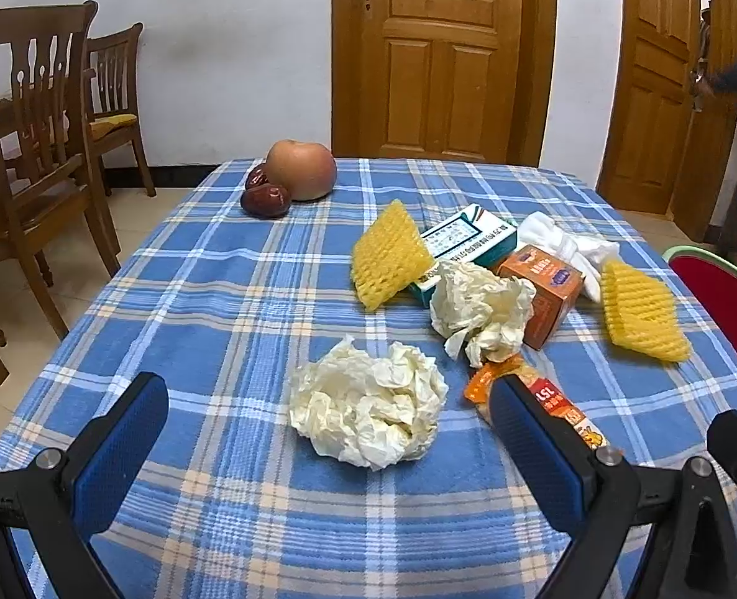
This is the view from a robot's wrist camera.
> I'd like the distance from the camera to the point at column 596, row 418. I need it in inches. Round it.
7 in.
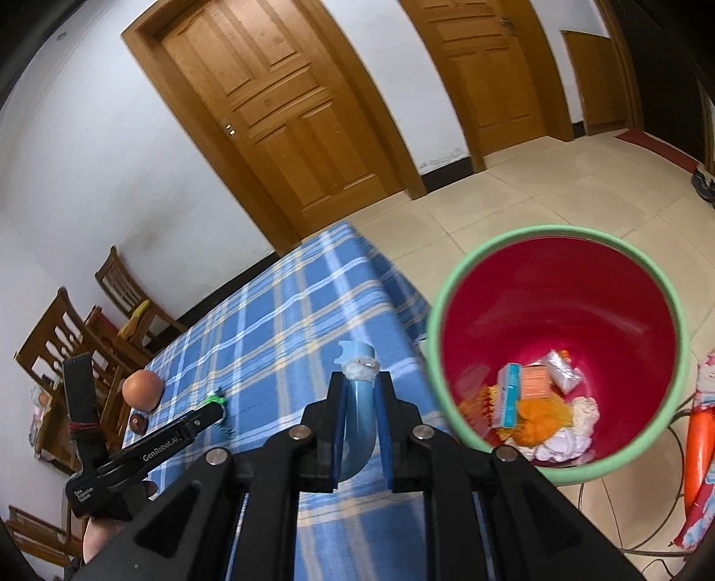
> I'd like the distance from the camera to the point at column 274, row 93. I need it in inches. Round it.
46 in.
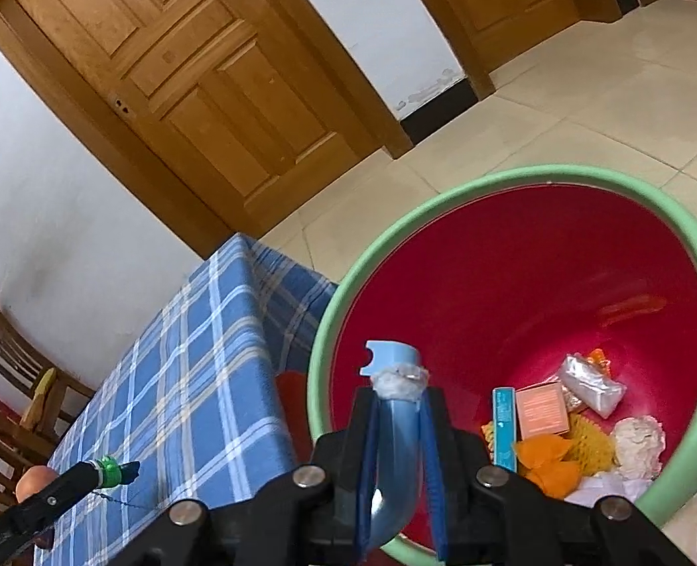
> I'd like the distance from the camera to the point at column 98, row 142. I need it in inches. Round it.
51 in.
